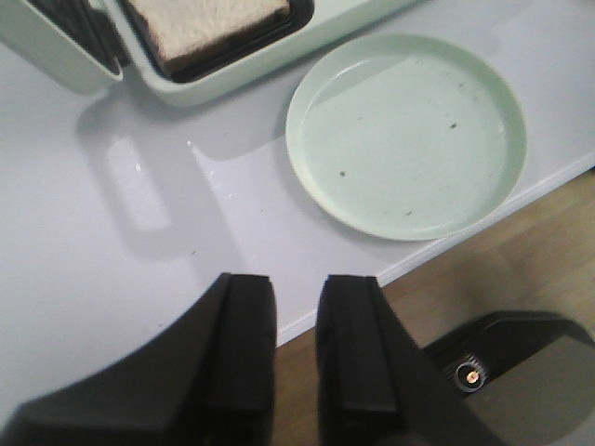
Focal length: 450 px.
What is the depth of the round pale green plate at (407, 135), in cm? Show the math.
True size ~ 18.3 cm
Opposite edges: (286, 137), (525, 137)
Size in pixels = 525 - 286 = 239 px
Distance from the camera = focal length * true size / size in pixels = 450 * 18.3 / 239 = 34.5 cm
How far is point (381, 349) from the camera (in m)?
0.085
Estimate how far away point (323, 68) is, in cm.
38.6
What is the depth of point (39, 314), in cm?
35.5
